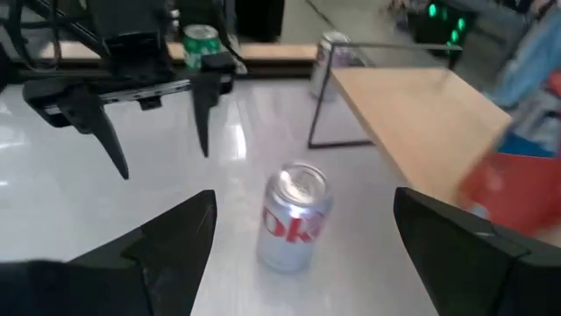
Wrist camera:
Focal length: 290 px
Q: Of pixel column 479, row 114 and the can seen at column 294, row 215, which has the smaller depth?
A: the can seen at column 294, row 215
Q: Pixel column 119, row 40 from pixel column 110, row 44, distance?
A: 0.008 meters
